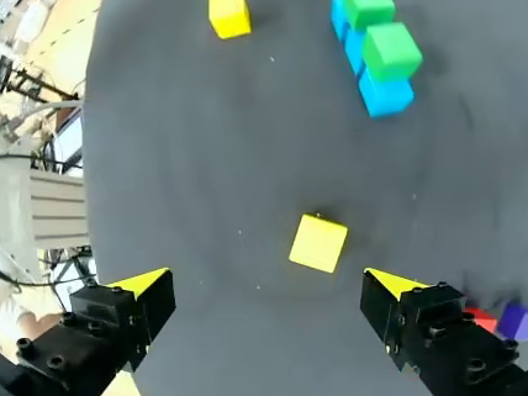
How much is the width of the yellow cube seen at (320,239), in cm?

3.0 cm

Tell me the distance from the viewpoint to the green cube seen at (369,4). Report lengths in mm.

143 mm

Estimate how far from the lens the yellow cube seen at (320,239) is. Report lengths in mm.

158 mm

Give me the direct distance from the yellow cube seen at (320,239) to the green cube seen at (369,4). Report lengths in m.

0.165 m

